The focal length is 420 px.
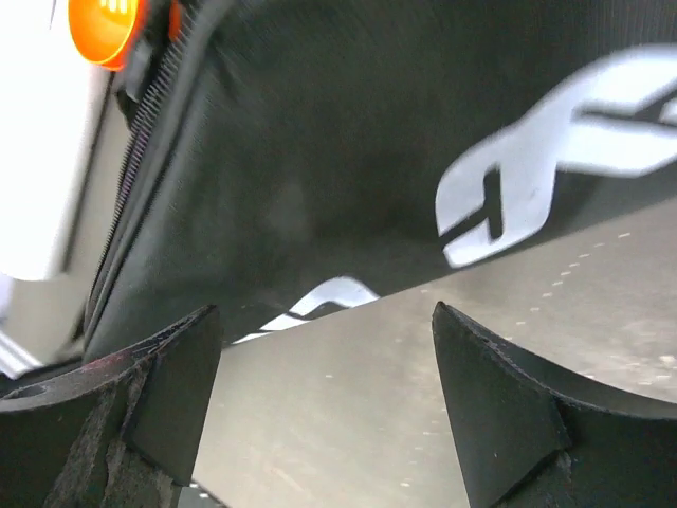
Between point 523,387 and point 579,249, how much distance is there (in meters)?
0.251

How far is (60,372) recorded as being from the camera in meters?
0.248

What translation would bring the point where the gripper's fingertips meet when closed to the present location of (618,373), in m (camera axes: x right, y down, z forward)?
(0.196, 0.059, 0.133)

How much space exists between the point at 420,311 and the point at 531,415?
0.882 feet

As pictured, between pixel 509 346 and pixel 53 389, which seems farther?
pixel 509 346

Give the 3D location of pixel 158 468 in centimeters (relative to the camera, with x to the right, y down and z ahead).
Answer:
(-4.1, 4.8, 9.3)

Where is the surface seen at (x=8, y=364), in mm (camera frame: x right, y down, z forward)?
(-510, 166, 634)

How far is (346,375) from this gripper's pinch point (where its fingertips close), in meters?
0.244

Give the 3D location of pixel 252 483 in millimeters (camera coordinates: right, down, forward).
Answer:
(-90, 236, 430)

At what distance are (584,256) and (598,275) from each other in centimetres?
1.6

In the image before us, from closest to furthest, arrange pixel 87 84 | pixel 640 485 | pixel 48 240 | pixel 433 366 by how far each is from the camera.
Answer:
pixel 640 485 → pixel 433 366 → pixel 87 84 → pixel 48 240

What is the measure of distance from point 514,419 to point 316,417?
0.334 metres

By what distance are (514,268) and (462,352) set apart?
0.217 metres

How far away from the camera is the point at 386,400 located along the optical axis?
36.0 cm

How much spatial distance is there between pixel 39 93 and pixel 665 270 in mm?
627

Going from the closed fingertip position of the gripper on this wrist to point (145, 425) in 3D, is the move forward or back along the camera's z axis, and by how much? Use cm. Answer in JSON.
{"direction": "back", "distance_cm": 6.3}

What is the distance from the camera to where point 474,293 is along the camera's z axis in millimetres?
324

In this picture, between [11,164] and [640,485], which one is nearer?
[640,485]

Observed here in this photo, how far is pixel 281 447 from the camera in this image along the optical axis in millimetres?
411

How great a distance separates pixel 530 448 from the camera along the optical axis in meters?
0.078

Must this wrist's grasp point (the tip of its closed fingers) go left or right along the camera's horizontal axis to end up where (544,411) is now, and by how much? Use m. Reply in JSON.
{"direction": "right", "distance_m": 0.040}

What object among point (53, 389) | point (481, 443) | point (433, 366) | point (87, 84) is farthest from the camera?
point (87, 84)

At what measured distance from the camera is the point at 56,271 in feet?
1.821

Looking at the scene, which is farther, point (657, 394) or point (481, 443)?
point (657, 394)

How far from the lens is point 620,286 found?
28.0cm

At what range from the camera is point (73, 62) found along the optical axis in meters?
0.467

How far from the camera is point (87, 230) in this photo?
543 millimetres
